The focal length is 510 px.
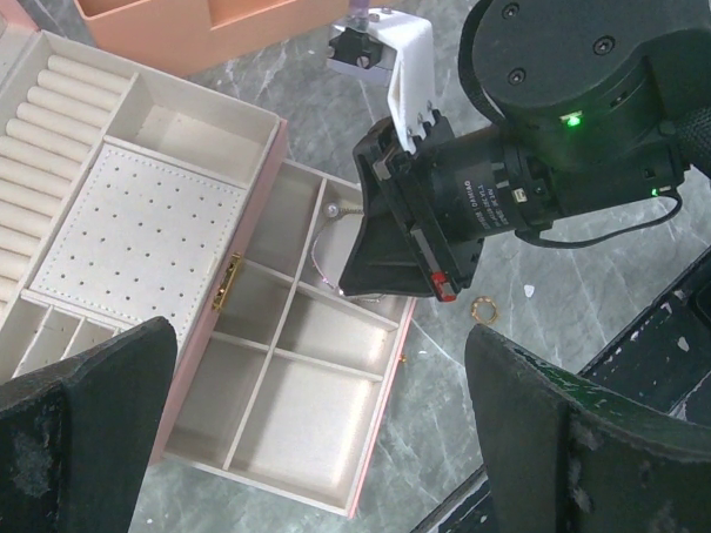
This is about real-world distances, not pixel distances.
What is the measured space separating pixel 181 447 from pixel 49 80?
257mm

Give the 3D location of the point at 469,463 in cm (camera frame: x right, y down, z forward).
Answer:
(8.2, 14.2, 36.7)

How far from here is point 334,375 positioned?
1.192ft

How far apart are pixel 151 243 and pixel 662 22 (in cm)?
26.7

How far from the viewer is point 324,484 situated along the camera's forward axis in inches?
13.45

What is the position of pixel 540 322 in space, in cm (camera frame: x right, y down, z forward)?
(14.5, 4.4, 40.4)

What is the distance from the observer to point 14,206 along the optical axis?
0.303 meters

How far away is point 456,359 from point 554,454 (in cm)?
30.3

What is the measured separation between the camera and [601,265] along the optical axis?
1.396 feet

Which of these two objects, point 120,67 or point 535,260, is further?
point 535,260

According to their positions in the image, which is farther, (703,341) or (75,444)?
(703,341)

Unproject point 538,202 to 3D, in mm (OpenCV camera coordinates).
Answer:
(87, -31, 245)

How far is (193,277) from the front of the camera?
0.978 feet

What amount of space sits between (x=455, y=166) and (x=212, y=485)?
0.853 feet

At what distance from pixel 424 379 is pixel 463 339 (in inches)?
1.72

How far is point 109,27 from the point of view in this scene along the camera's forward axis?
1.094 feet

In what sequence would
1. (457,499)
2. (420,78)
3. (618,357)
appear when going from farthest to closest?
(618,357) > (457,499) > (420,78)

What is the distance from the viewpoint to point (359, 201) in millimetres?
392

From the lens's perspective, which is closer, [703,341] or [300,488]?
[300,488]

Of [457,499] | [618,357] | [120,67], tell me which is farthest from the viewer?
[618,357]

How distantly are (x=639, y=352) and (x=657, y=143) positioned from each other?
0.849ft

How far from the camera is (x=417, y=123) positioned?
265mm

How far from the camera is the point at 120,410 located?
109 millimetres
